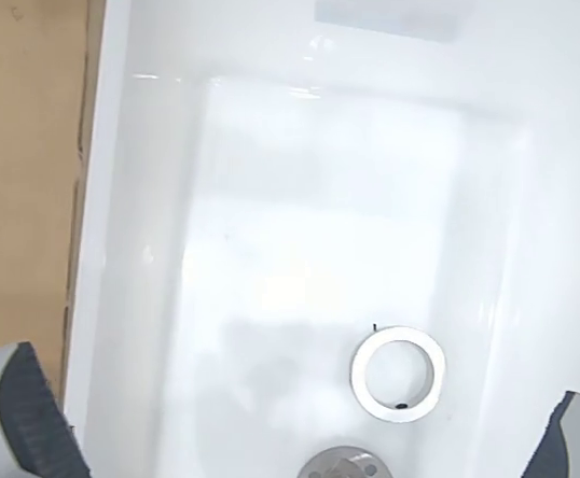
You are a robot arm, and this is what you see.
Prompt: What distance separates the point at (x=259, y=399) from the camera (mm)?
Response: That's 267 millimetres.

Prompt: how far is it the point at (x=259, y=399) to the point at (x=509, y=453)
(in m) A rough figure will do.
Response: 0.14 metres

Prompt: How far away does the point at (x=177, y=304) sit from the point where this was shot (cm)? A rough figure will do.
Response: 28 centimetres or so.

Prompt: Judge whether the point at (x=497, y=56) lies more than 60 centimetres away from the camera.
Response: No.

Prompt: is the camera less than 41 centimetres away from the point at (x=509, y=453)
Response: Yes.

